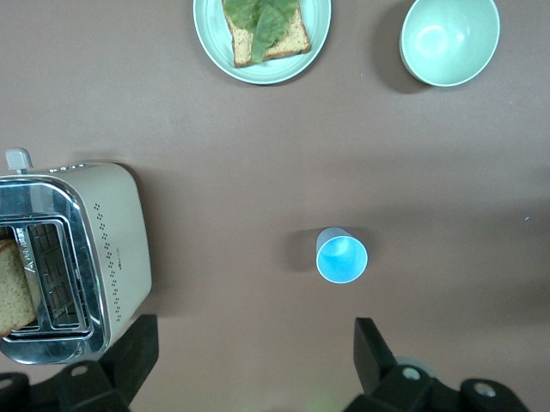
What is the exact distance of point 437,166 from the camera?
555mm

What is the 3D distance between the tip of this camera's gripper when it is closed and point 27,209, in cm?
36.4

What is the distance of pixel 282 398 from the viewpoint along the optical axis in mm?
663

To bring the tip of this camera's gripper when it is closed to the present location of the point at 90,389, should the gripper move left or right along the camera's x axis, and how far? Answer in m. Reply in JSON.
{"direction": "left", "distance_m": 0.045}

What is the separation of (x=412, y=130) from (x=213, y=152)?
32.6cm

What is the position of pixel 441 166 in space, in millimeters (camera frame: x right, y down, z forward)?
(274, -73, 555)

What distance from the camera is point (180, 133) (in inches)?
21.27

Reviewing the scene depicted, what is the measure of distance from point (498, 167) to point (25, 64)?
780 mm

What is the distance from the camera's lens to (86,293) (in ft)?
1.359

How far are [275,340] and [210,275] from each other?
179 mm

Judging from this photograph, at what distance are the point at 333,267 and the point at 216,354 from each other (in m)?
0.293

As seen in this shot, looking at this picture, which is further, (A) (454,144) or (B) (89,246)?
(A) (454,144)

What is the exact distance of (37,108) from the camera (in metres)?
0.529

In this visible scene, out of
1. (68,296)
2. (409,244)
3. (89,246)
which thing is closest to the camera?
(89,246)

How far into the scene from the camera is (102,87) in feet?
1.714

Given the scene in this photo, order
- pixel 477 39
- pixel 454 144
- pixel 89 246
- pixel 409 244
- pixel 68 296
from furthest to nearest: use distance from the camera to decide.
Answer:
pixel 409 244, pixel 454 144, pixel 477 39, pixel 68 296, pixel 89 246

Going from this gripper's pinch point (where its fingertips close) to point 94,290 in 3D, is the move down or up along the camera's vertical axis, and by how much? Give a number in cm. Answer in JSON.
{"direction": "down", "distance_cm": 3.9}

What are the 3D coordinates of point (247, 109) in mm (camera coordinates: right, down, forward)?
(-49, -160, 532)

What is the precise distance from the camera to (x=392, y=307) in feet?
2.022

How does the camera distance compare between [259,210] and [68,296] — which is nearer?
[68,296]

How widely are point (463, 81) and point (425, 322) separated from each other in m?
0.425

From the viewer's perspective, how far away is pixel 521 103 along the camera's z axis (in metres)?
0.531

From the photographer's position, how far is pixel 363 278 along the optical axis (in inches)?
23.72

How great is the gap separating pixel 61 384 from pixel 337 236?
435 mm

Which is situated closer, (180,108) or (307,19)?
(307,19)

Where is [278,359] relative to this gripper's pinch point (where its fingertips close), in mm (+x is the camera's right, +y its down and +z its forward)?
(13, 227, 477)

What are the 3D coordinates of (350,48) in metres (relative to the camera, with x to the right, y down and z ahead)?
(0.112, -0.249, 0.511)
